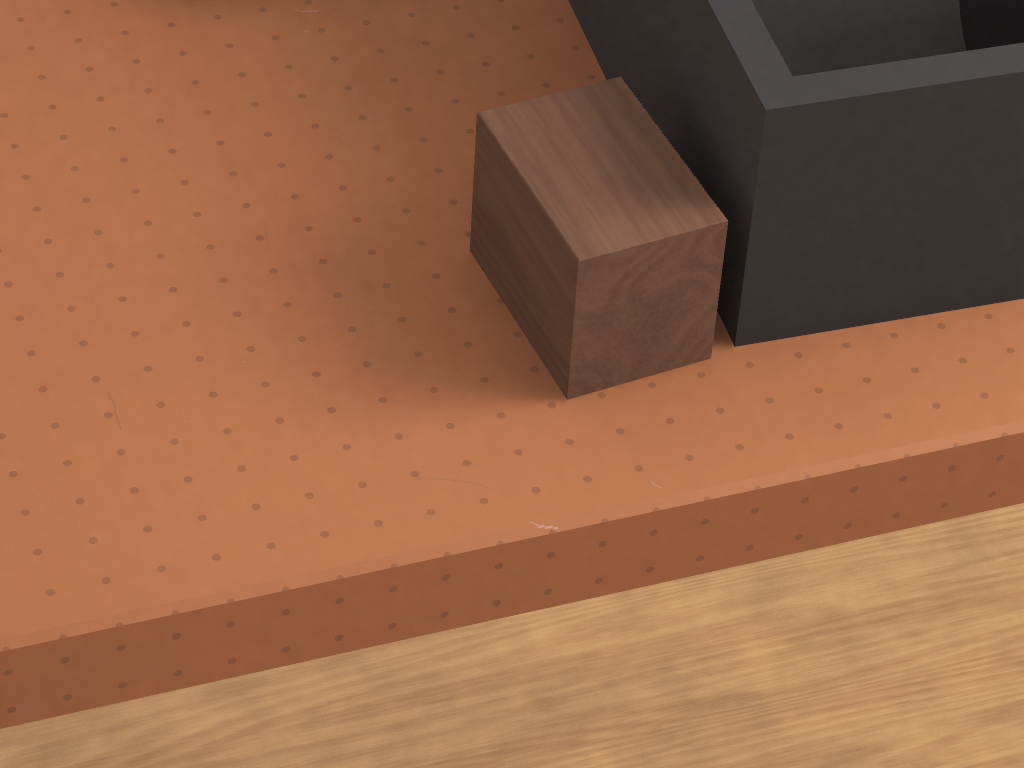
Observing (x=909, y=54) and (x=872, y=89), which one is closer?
(x=872, y=89)

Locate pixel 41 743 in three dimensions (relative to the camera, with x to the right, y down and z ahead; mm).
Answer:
(-274, 209, 1883)

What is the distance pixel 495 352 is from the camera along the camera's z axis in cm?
78.7

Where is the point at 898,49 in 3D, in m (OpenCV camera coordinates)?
(0.105, -0.091, 0.876)

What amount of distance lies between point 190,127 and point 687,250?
155mm

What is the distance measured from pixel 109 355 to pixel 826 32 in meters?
0.226

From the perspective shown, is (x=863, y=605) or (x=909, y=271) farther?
(x=863, y=605)

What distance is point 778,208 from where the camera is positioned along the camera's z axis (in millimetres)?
764

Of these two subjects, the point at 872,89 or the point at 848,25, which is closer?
the point at 872,89

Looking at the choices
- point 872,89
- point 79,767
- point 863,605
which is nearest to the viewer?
point 872,89

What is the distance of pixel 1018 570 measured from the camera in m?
2.019

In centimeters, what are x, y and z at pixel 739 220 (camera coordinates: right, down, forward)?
(5.4, -3.9, 77.3)

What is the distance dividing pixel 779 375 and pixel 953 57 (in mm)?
89

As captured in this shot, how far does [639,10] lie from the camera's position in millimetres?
825

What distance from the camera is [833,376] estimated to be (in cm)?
78.7

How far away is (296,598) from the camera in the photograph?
0.734 metres

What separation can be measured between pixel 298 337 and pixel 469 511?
0.071 m

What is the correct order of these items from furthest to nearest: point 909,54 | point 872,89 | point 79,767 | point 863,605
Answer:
point 863,605
point 79,767
point 909,54
point 872,89

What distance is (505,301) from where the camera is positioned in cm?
79.8

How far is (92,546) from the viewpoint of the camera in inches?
28.95

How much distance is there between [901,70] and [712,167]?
0.188 ft

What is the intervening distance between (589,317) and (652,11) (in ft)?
0.318

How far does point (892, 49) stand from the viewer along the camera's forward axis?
0.876 meters
